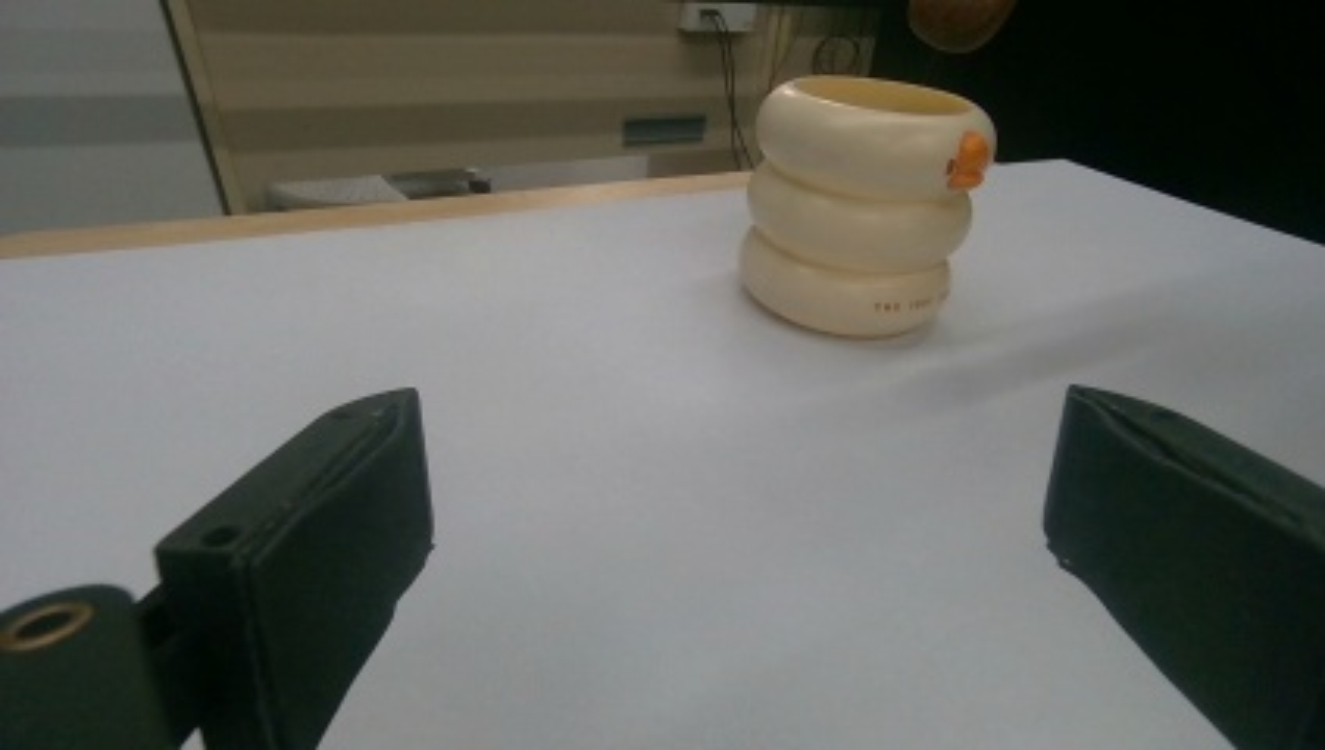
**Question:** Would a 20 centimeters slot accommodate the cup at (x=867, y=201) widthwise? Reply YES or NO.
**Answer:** YES

